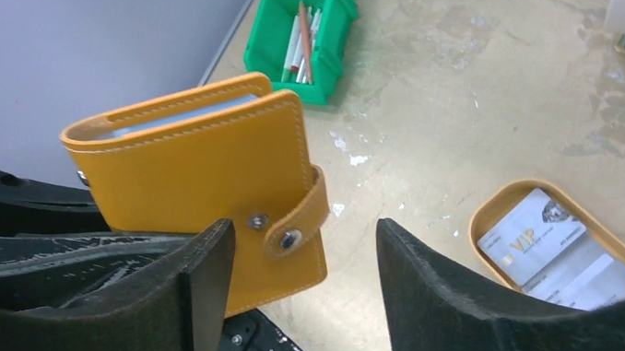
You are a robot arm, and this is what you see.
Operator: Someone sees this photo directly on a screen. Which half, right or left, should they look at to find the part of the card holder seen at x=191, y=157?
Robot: Left.
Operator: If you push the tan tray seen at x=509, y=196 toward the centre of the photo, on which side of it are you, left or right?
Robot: Right.
